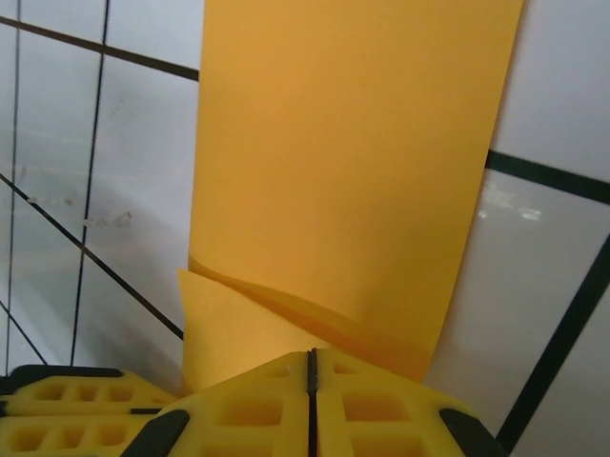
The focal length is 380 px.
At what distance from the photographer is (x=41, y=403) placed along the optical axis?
0.431 ft

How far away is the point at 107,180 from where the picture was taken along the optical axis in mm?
178

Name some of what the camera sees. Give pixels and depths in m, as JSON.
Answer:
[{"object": "paper", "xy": [343, 171], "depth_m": 0.104}]

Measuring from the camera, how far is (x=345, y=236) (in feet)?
0.344

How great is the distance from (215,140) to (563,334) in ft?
0.374

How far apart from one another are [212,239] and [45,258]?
15.8 cm

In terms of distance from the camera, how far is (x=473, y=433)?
0.184 feet

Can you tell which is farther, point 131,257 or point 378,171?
point 131,257

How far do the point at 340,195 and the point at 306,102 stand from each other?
0.029 meters

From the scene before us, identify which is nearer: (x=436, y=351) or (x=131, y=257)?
(x=436, y=351)

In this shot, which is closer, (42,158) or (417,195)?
(417,195)

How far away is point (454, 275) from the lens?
0.089 metres

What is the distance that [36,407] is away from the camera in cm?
12.9

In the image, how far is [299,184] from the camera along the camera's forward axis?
4.43 inches

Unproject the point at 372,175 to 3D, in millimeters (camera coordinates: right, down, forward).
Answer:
(18, -15, 99)

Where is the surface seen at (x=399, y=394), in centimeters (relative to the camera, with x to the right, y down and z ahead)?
(1.7, 2.9, 6.8)

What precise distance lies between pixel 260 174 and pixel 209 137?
0.091ft

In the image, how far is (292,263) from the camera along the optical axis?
11.7 cm
